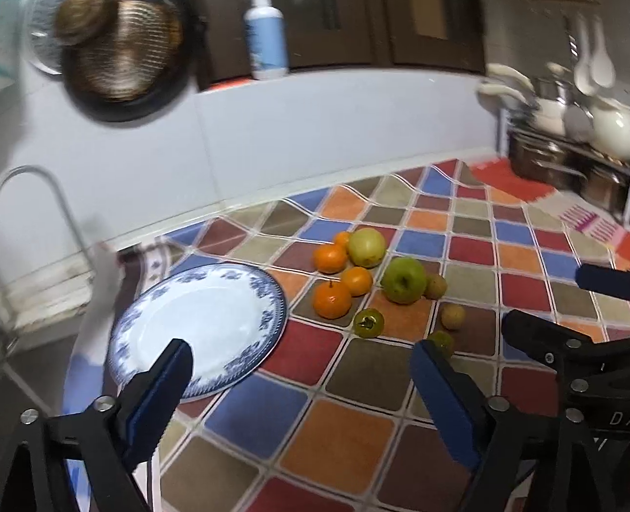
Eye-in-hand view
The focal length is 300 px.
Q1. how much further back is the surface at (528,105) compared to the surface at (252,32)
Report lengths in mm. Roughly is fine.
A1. The surface at (528,105) sits 156 millimeters further back.

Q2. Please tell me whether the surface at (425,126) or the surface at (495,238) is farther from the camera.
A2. I'd go with the surface at (425,126).

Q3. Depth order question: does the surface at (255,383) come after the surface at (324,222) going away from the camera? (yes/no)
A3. no

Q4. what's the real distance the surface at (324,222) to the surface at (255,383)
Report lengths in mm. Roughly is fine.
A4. Close to 316 millimeters.

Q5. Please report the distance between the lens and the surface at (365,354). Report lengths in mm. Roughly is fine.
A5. The camera is 267 millimeters from the surface at (365,354).

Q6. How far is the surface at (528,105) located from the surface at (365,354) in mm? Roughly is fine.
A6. Roughly 729 millimeters in a straight line.

